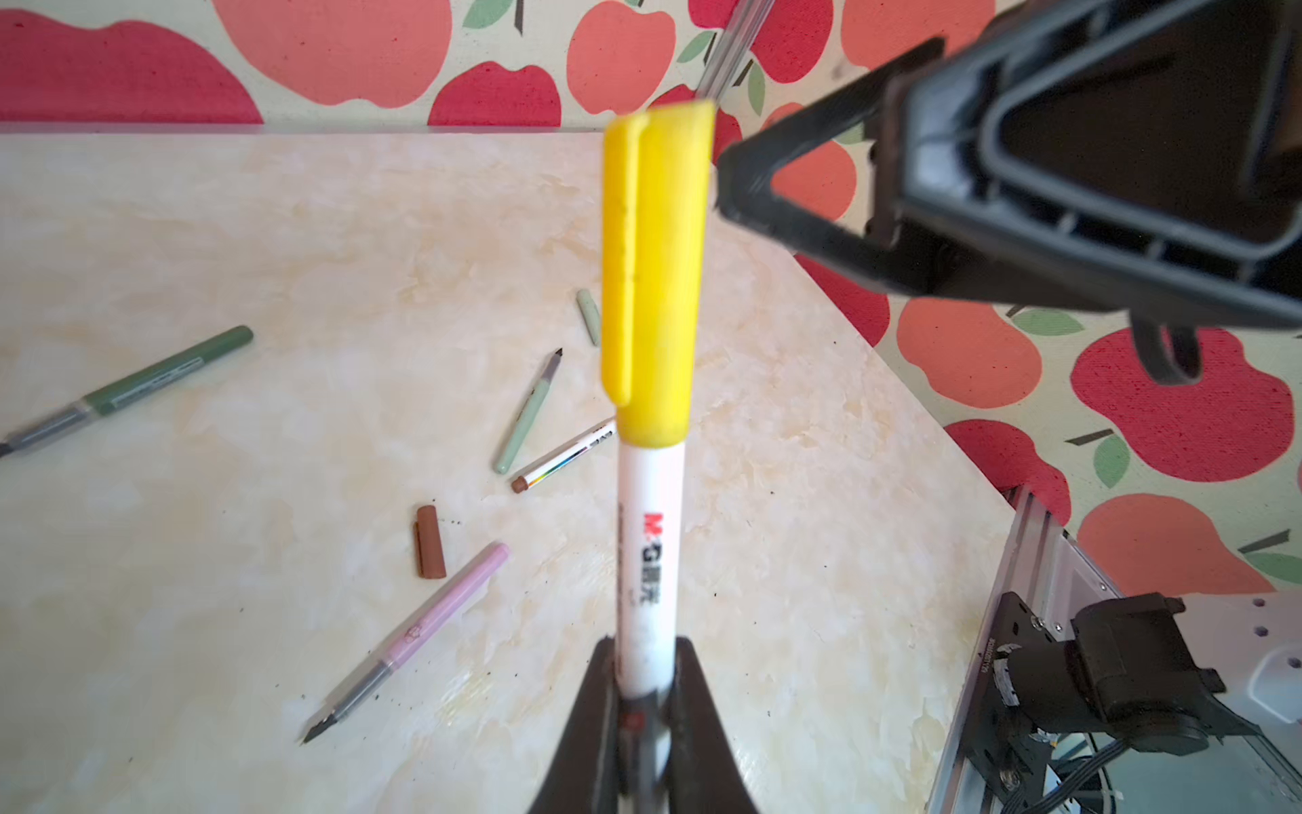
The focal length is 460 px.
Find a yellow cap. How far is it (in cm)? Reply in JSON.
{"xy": [658, 142], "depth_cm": 5.5}
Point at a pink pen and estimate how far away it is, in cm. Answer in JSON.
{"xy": [445, 603], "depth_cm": 26.3}
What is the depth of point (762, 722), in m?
0.313
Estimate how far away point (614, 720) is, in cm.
7.3
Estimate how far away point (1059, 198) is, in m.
0.070
